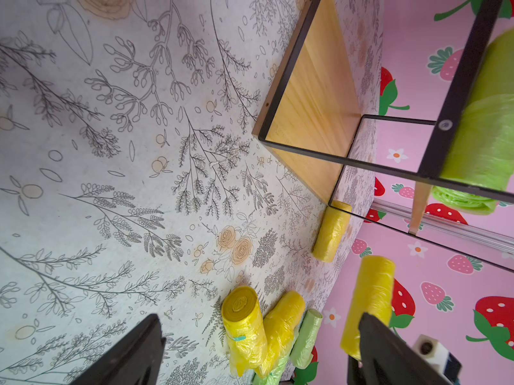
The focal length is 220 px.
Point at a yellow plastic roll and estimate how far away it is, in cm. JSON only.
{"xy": [241, 312], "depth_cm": 27.4}
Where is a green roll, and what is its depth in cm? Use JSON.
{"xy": [301, 356], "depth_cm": 57.3}
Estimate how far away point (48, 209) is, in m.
0.130
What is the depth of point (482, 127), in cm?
18.0
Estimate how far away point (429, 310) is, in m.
0.689
